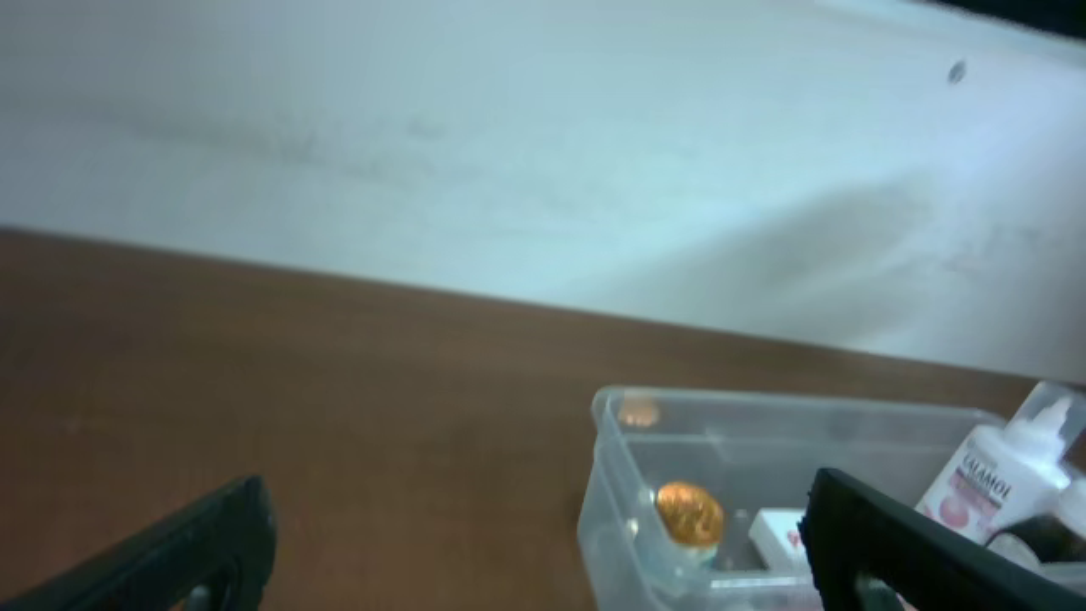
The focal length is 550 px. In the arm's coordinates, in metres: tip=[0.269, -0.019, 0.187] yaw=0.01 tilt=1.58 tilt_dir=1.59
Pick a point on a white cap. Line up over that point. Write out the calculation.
White cap: pixel (1030, 435)
Where the gripper would land: below the image
Gap right in the image ~ 0.337 m
Gap up in the image ~ 0.212 m
Image right, in the arm's axes = (cos(yaw), sin(yaw)) = (cos(0.01), sin(0.01)) = (1.000, 0.010)
Image up, in the arm's axes = (-sin(yaw), cos(yaw)) = (-0.010, 1.000)
Move = gap right * image right + gap up * image up = 0.337 * (1.000, 0.010) + 0.212 * (-0.010, 1.000) = (0.335, 0.215) m
New position = tip + move = (0.269, -0.019) + (0.335, 0.215) = (0.604, 0.196) m
Length of the move = sqrt(0.335**2 + 0.215**2) = 0.398 m
Lined up before moving (within 0.02 m)? 0.398 >= 0.02, so no
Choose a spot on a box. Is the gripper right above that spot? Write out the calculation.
Box: pixel (744, 443)
Where the gripper would land: below the image
Gap right in the image ~ 0.166 m
Gap up in the image ~ 0.223 m
Image right, in the arm's axes = (cos(yaw), sin(yaw)) = (cos(0.01), sin(0.01)) = (1.000, 0.010)
Image up, in the arm's axes = (-sin(yaw), cos(yaw)) = (-0.010, 1.000)
Move = gap right * image right + gap up * image up = 0.166 * (1.000, 0.010) + 0.223 * (-0.010, 1.000) = (0.164, 0.225) m
New position = tip + move = (0.269, -0.019) + (0.164, 0.225) = (0.433, 0.206) m
Length of the move = sqrt(0.164**2 + 0.225**2) = 0.278 m
Lined up (within 0.02 m)? 0.278 >= 0.02, so no
